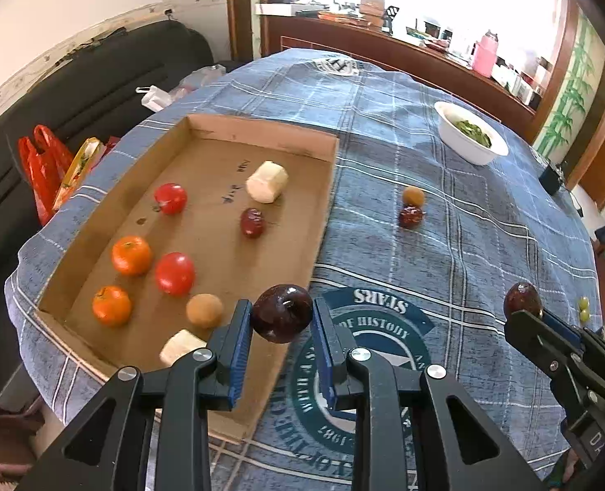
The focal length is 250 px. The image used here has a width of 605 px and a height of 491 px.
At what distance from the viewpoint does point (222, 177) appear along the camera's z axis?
0.27m

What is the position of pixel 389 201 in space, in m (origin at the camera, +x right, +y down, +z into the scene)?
(0.099, -0.049, 0.274)

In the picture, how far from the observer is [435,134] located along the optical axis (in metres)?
0.37

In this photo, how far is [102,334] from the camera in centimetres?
15.7

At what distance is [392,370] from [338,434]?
122mm

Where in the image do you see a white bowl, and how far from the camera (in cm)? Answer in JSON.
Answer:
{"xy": [474, 140], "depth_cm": 32.1}

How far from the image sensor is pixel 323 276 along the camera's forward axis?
0.709 feet

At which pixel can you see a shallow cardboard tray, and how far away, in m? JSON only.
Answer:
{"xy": [260, 136], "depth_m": 0.293}

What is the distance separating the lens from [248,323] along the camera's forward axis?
10.6 cm

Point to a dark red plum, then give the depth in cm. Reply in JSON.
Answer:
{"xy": [282, 313], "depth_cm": 10.6}

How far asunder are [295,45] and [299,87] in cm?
72.2

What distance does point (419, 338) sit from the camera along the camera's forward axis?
0.19m

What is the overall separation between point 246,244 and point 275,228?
0.03m

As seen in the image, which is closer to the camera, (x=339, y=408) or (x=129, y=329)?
(x=339, y=408)

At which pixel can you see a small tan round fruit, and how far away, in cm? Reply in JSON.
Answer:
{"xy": [413, 196], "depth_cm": 25.9}

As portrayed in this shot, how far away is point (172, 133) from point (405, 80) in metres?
0.55

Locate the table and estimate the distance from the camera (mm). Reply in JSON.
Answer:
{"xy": [479, 235], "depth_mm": 260}

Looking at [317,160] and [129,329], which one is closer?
[129,329]

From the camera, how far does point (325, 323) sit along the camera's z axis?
99 mm

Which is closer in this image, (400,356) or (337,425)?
(337,425)

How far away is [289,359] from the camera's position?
17.5cm

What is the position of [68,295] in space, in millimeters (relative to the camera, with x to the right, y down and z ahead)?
(-216, 49, 157)

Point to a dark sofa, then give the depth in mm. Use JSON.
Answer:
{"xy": [108, 74], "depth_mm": 628}
